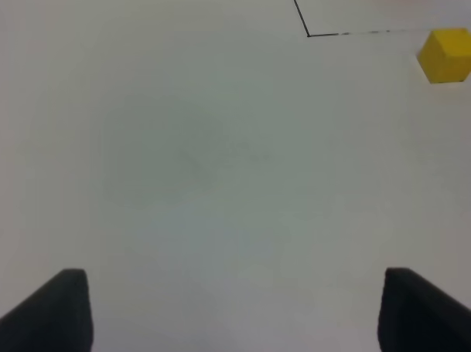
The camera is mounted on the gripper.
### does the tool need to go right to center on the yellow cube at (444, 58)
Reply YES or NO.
YES

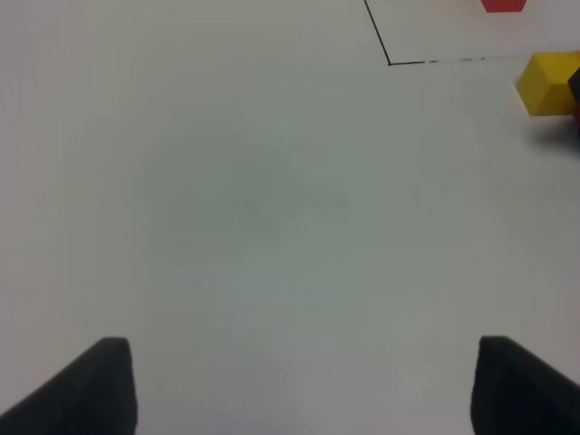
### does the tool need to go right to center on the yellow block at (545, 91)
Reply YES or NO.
YES

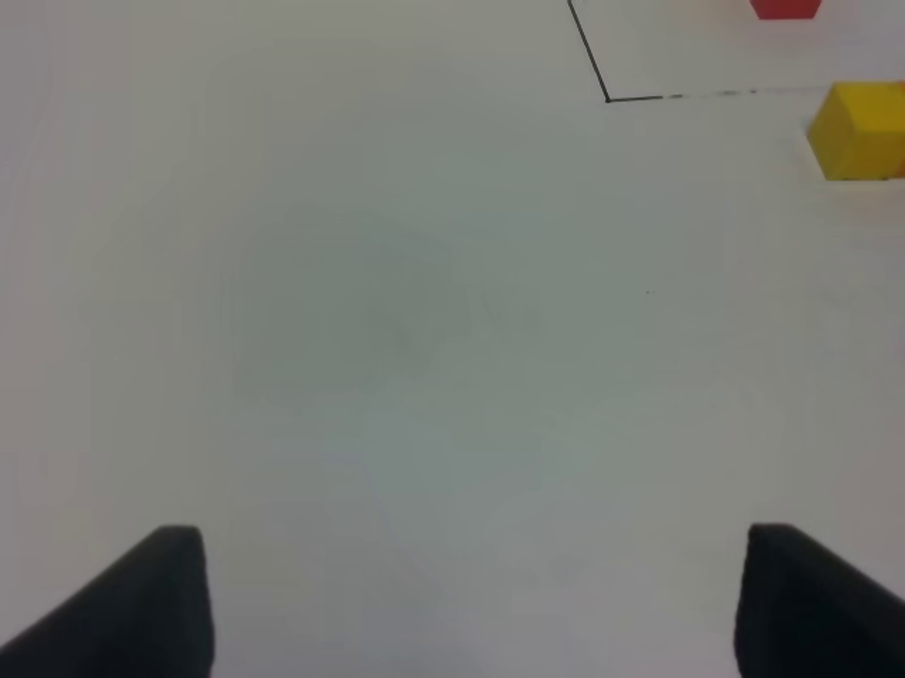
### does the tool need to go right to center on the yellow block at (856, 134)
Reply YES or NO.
YES

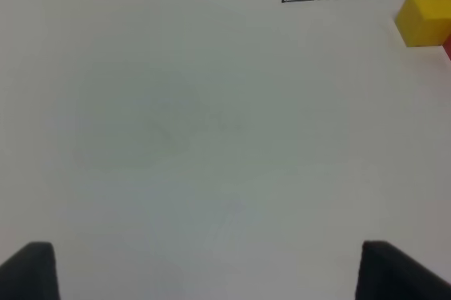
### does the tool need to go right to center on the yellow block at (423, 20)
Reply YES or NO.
YES

